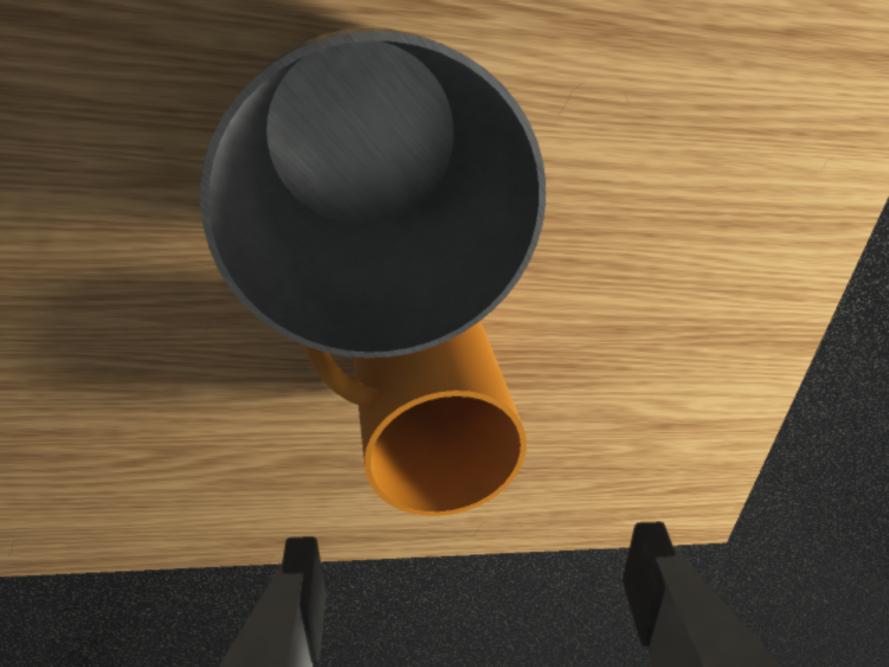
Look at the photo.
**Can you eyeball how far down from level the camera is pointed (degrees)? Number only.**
56

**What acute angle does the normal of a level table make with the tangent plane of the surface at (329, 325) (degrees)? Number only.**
7

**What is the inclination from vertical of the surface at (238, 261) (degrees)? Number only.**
7

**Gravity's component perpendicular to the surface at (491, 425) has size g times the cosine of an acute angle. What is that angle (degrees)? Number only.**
90

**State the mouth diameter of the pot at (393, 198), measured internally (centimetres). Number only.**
12.7

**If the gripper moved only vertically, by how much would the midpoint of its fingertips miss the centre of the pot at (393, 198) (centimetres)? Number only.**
0.6

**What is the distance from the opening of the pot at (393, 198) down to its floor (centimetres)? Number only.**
10.0

